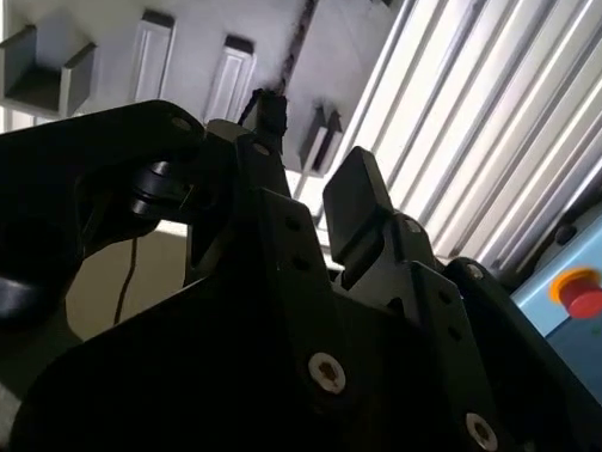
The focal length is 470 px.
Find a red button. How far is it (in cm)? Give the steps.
Location: (583, 297)
Edge pixels: (574, 280), (595, 316)
Size in pixels = √((595 − 574)² + (316 − 280)²) = 42 px
Physical size ≈ 2.9 cm
Distance = focal length × physical size / size in pixels = 470 × 2.9 / 42 = 32.5 cm
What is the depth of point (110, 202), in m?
0.095
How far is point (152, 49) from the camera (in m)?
0.268
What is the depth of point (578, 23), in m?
0.282
